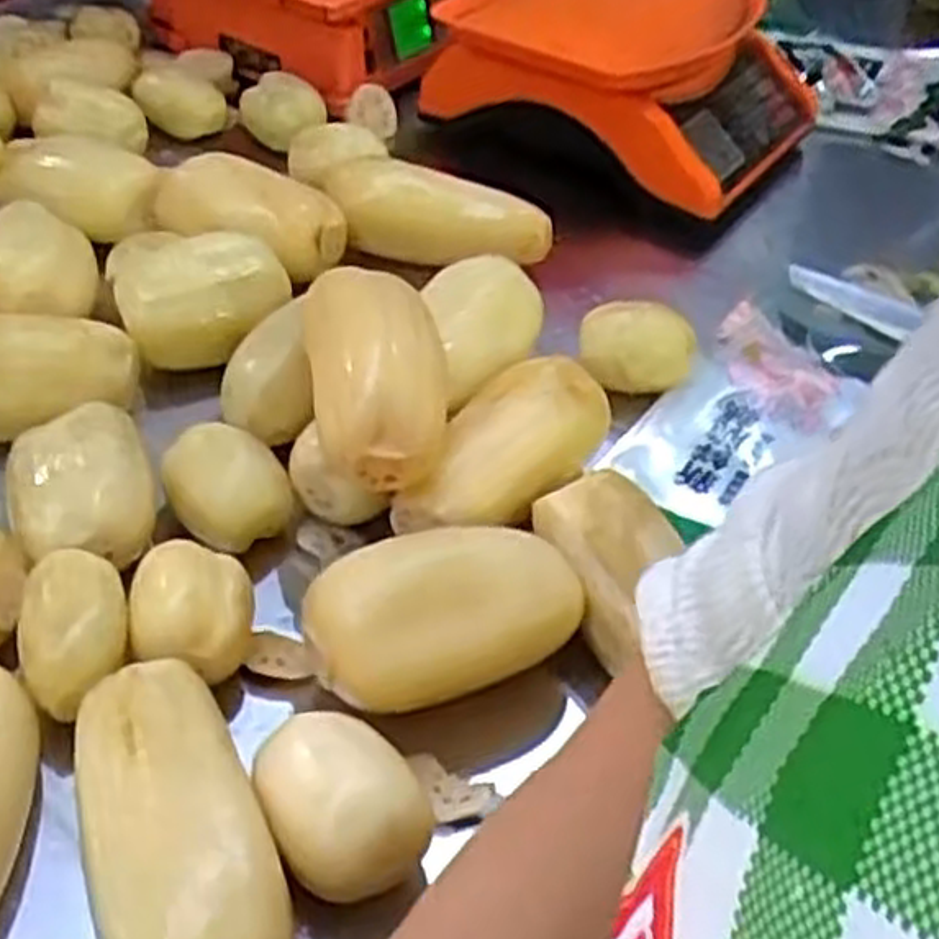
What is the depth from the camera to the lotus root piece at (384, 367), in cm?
65.6
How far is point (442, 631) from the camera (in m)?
0.55
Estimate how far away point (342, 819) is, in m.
0.49
